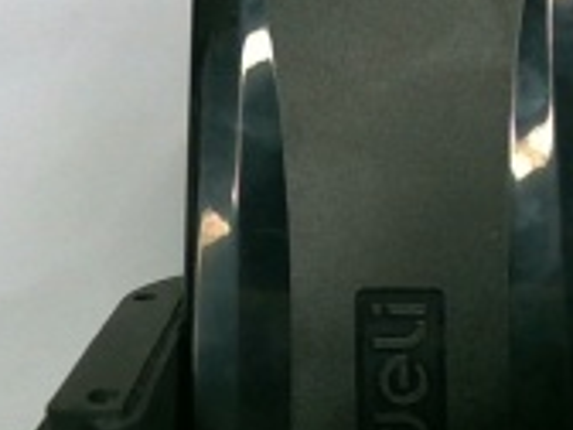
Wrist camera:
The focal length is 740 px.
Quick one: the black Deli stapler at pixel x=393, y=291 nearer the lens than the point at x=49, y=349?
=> Yes.
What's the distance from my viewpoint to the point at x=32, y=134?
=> Somewhere near 141 mm.
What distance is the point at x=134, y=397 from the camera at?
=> About 67 mm.
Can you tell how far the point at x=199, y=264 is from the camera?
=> Around 79 mm.
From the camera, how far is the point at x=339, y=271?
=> 78 mm or so.
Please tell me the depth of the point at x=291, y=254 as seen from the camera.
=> About 78 mm from the camera.
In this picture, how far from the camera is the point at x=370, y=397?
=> Looks like 75 mm.
